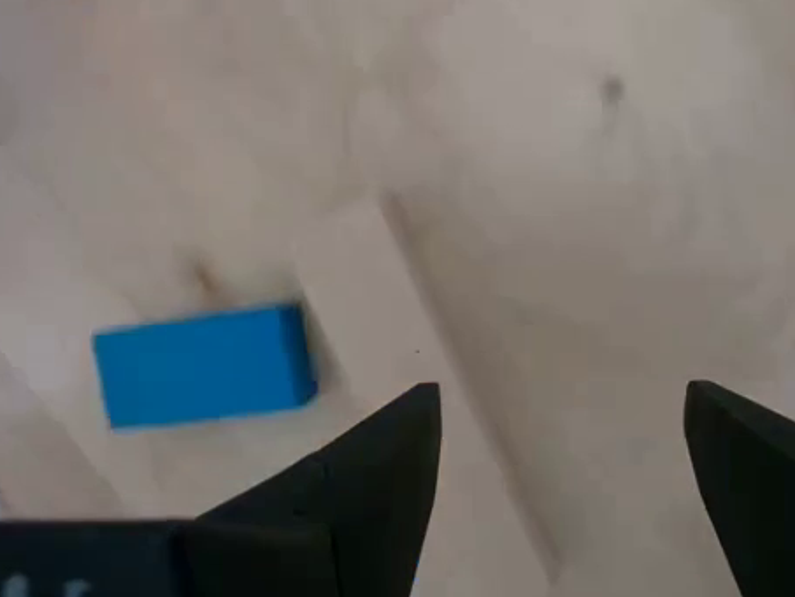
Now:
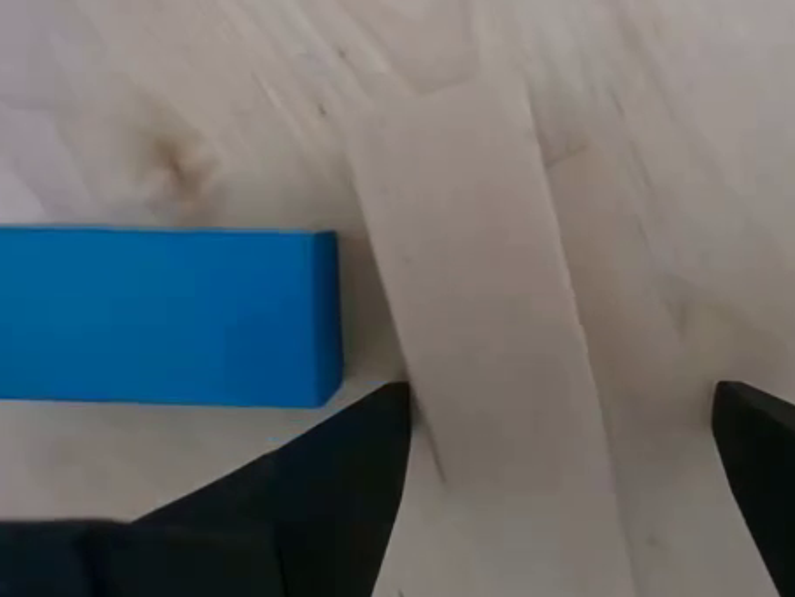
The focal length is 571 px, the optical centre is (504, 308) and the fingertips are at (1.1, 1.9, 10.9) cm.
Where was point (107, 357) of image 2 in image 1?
[180, 393]
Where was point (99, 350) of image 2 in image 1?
[175, 390]
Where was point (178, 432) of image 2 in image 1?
[227, 439]
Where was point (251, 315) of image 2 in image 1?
[252, 354]
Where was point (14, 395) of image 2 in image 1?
[134, 422]
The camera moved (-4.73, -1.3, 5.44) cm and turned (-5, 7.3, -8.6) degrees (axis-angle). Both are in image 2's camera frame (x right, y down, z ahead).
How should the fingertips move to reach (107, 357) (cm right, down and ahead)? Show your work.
In image 1: (180, 393)
Lens distortion: small
Without the rotation = (180, 393) rotated by (5, -7.3, 8.6) degrees = (72, 289)
Parallax in y = 289 − 357 = -68 px
Pixels from centre = 289 − 308 = -19 px
Depth = (focal length × move down − pixels from centre × move ahead) ÷ parallax = (571 × (-1.3) − (-19) × 5.44) ÷ (-68) = (-742.3 − (-103.36)) ÷ (-68) = -638.94 ÷ (-68) = 9.4 cm
Right of the camera = (x − centre x) × depth ÷ focal length = (107 − 504) × 9.4 ÷ 571 = -6.5 cm
Down from the camera = (y − centre y) × depth ÷ focal length = (357 − 308) × 9.4 ÷ 571 = 0.8 cm
From the fingertips = (right, down, depth) − fingertips = (-6.5, 0.8, 9.4) − (1.1, 1.9, 10.9) = (-7.6, -1.1, -1.5) cm
Between the fingers? no
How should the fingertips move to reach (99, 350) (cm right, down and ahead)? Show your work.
In image 1: (175, 390)
Lens distortion: small
Without the rotation = (175, 390) rotated by (5, -7.3, 8.6) degrees = (66, 285)
Parallax in y = 285 − 350 = -65 px
Pixels from centre = 285 − 308 = -23 px
Depth = (focal length × move down − pixels from centre × move ahead) ÷ parallax = (571 × (-1.3) − (-23) × 5.44) ÷ (-65) = (-742.3 − (-125.12)) ÷ (-65) = -617.18 ÷ (-65) = 9.5 cm
Right of the camera = (x − centre x) × depth ÷ focal length = (99 − 504) × 9.5 ÷ 571 = -6.7 cm
Down from the camera = (y − centre y) × depth ÷ focal length = (350 − 308) × 9.5 ÷ 571 = 0.7 cm
From the fingertips = (right, down, depth) − fingertips = (-6.7, 0.7, 9.5) − (1.1, 1.9, 10.9) = (-7.8, -1.2, -1.4) cm
Between the fingers? no
